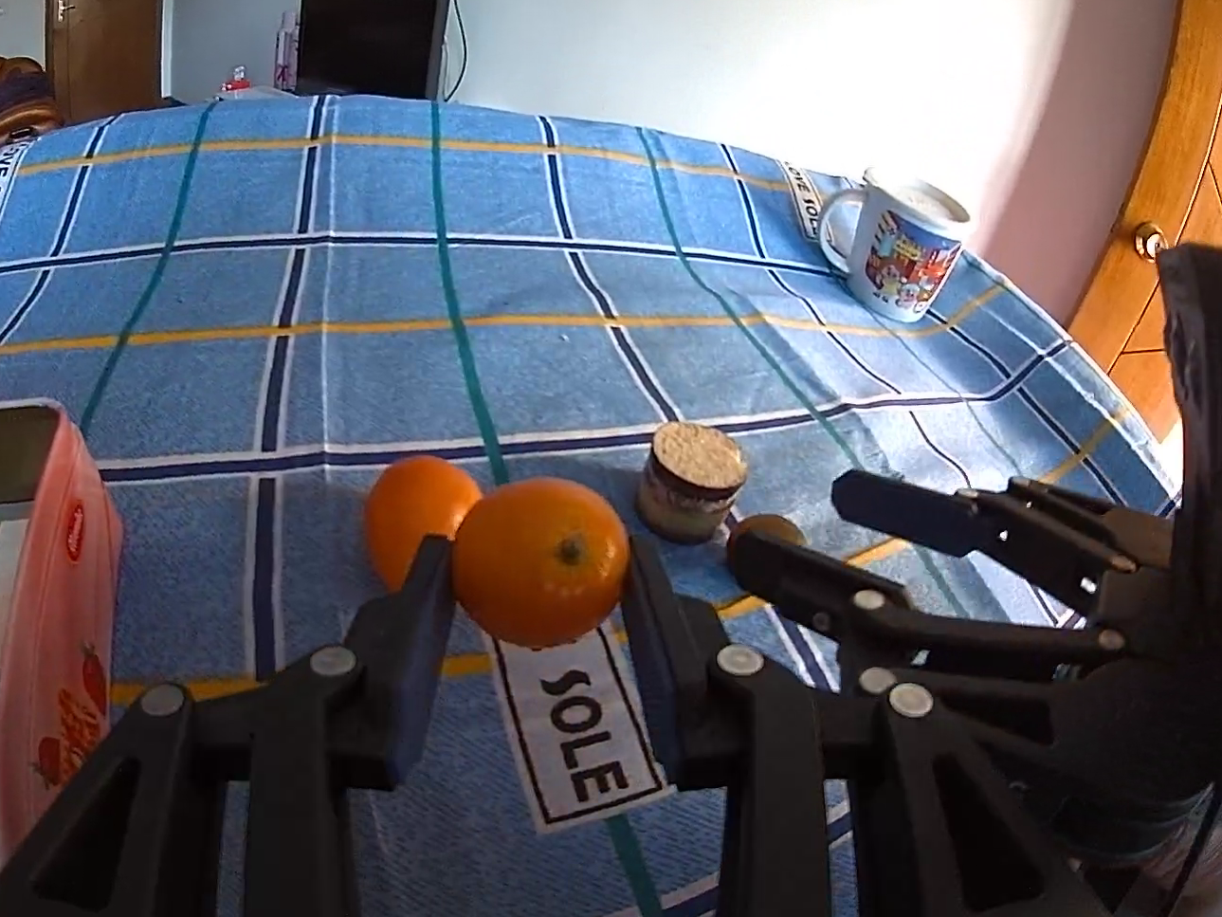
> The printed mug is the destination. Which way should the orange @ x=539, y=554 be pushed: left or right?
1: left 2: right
2
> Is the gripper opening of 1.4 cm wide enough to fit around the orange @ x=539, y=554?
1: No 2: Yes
1
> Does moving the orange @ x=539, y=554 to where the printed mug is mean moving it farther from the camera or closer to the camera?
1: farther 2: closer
1
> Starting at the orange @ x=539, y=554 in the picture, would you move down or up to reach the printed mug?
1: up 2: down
1
